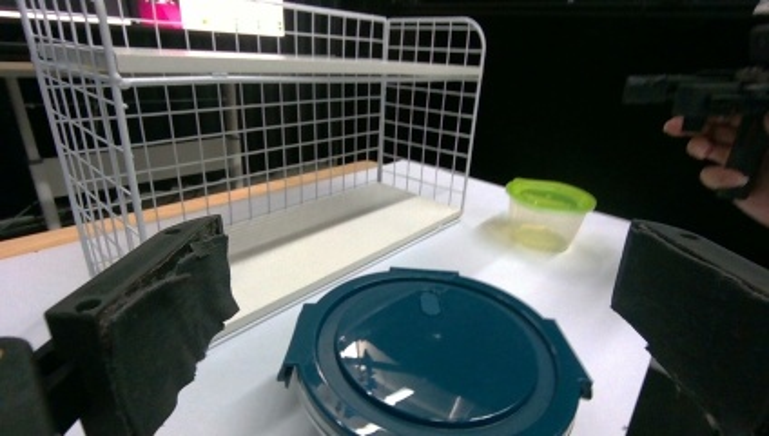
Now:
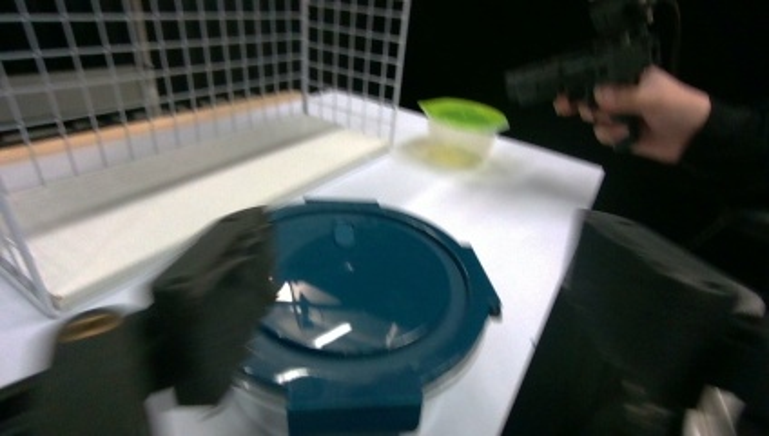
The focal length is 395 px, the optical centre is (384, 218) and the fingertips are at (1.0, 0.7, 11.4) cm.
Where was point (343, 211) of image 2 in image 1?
[429, 280]
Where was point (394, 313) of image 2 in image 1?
[482, 385]
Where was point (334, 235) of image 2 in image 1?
[420, 302]
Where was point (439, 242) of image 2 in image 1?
[525, 317]
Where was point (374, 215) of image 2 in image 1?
[459, 286]
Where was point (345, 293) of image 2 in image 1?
[433, 360]
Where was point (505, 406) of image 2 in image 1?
out of view
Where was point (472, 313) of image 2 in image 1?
[562, 392]
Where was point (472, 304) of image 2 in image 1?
[561, 383]
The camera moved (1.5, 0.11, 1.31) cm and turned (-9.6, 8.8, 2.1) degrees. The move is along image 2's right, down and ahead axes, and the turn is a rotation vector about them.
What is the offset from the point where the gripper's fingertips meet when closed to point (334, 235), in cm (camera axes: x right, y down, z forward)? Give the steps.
In image 1: (420, 302)
Lens distortion: small
With the camera's turn undone = (420, 302) rotated by (9.6, -8.8, -2.1) degrees = (361, 234)
Disparity in x = 361 - 334 = 27 px
Pixels from centre = 361 - 384 = -23 px
Depth = (focal length * move right - pixels from centre * move ahead) / disparity = (395 * 1.5 - (-23) * 1.31) / 27 = (592.5 - (-30.13)) / 27 = 622.63 / 27 = 23.1 cm
Right of the camera = (x - centre x) * depth / focal length = (334 - 384) * 23.1 / 395 = -2.9 cm
Down from the camera = (y - centre y) * depth / focal length = (235 - 218) * 23.1 / 395 = 1.0 cm
From the fingertips = (right, down, depth) - fingertips = (-2.9, 1.0, 23.1) - (1.0, 0.7, 11.4) = (-3.9, 0.3, 11.7) cm
If I closed now, would that point be between the fingertips? no
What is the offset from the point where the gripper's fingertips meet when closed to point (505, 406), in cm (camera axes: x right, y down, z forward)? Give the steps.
In image 1: out of view, so can't triangulate
Depth ≈ 22.5 cm
Right of the camera = (x - centre x) * depth / focal length = (505 - 384) * 22.5 / 395 = 6.9 cm
Down from the camera = (y - centre y) * depth / focal length = (406 - 218) * 22.5 / 395 = 10.7 cm
From the fingertips = (right, down, depth) - fingertips = (6.9, 10.7, 22.5) - (1.0, 0.7, 11.4) = (5.9, 10.0, 11.1) cm
If I closed now, would that point be between the fingertips? no
